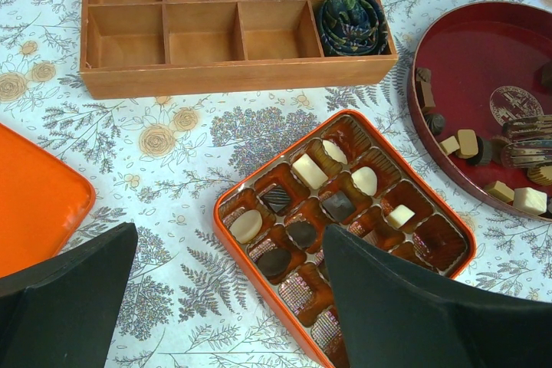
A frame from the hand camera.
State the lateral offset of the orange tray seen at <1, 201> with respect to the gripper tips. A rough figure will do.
left by 23 centimetres
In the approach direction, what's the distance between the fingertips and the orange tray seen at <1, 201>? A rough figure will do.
12 centimetres
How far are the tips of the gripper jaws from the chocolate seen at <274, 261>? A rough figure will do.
17 centimetres
